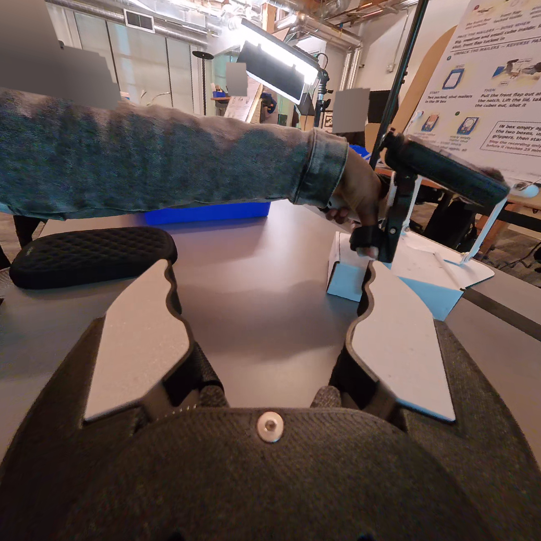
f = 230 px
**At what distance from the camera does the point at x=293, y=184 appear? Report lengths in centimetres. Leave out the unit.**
24.9

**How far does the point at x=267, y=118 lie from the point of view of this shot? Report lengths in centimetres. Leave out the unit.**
396.0

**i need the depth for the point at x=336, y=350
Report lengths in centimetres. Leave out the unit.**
24.1

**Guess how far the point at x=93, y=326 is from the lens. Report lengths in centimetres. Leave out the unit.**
7.9

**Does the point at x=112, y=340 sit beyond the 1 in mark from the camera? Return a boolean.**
true

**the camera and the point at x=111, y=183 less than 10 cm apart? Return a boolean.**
false

